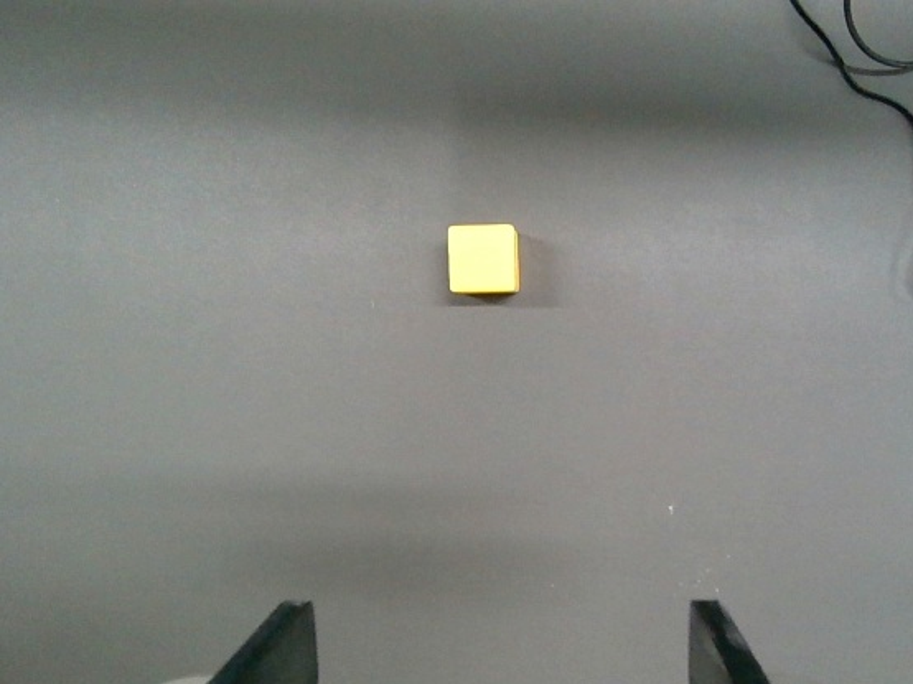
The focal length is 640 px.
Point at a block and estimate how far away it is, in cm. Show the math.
Location: (485, 251)
Endpoints: (483, 224), (483, 294)
Span in pixels = 294 - 224 = 70 px
Physical span ≈ 5.2 cm
Distance from the camera = focal length × physical span / span in pixels = 640 × 5.2 / 70 = 47.5 cm
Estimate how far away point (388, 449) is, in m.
0.560
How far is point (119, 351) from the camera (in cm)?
55.9
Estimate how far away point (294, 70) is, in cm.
52.2
